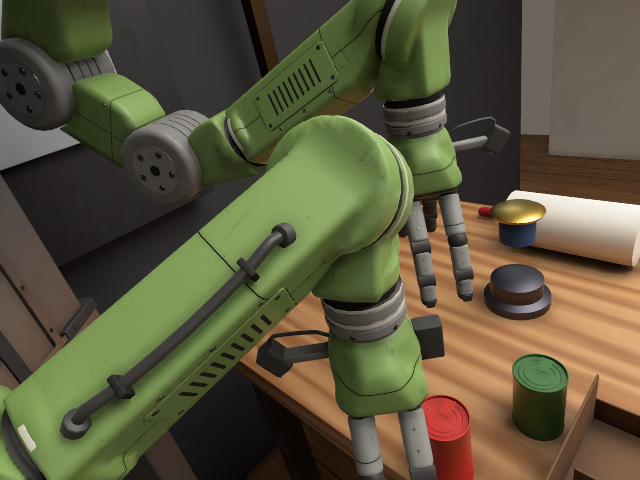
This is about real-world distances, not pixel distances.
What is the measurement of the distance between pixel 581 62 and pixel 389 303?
3108 mm

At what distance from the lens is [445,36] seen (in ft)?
1.23

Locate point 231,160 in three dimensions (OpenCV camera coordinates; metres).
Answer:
(-0.097, -0.087, 0.461)

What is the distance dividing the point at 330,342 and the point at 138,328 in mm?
144

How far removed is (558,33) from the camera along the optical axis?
2.67m

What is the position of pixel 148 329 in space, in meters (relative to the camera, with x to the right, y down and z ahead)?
(-0.084, 0.044, 0.206)

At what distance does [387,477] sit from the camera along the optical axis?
56.0cm

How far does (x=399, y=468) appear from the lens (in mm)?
537

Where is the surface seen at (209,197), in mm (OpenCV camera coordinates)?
(-284, -109, 1078)

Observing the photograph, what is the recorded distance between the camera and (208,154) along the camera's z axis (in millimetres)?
471

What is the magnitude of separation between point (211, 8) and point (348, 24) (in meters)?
0.76

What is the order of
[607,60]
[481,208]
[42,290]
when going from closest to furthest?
[42,290], [481,208], [607,60]

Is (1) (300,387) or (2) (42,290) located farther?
(1) (300,387)

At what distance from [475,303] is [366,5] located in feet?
1.91

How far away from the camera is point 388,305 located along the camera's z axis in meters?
0.28

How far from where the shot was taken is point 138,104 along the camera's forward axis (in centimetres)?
49.3

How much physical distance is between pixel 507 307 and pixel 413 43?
1.715 feet

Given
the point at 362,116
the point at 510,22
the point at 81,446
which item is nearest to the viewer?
the point at 81,446

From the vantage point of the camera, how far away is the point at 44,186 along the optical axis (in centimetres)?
75.8

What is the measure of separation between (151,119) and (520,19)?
218.9 cm

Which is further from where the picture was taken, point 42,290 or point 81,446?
point 42,290

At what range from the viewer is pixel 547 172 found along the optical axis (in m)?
2.83

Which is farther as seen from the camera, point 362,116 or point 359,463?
point 362,116
